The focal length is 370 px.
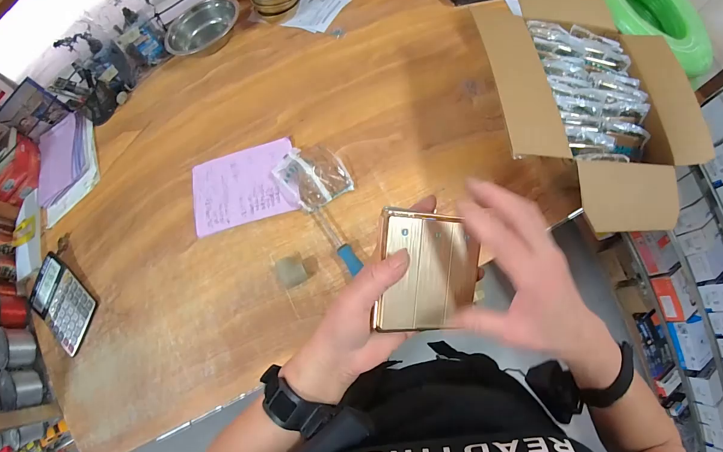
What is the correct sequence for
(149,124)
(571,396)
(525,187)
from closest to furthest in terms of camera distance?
1. (571,396)
2. (525,187)
3. (149,124)

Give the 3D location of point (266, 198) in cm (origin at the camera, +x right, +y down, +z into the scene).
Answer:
(-15.6, -4.7, 59.2)

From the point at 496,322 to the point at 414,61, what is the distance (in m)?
0.550

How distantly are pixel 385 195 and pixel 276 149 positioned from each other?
0.201m

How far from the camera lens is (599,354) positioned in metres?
0.230

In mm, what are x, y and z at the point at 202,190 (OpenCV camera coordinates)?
(-278, -69, 602)

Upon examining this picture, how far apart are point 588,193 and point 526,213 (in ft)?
0.960

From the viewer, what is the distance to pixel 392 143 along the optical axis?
1.991 feet

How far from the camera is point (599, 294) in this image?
1230mm

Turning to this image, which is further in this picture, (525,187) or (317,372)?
(525,187)

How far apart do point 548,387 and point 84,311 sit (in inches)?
29.82

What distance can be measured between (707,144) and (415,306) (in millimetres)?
630

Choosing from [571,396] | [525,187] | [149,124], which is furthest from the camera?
[149,124]

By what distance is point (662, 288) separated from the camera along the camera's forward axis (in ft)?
2.928

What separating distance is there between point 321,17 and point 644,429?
85.0 cm

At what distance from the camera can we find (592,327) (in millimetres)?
231

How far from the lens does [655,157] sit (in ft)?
1.618

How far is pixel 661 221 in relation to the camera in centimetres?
44.2

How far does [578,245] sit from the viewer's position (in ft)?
4.054

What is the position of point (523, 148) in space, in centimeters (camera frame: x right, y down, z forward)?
(20.3, -10.5, 43.6)

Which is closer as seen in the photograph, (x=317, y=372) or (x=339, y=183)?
(x=317, y=372)

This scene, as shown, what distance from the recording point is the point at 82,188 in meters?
0.623

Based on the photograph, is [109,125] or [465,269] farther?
[109,125]
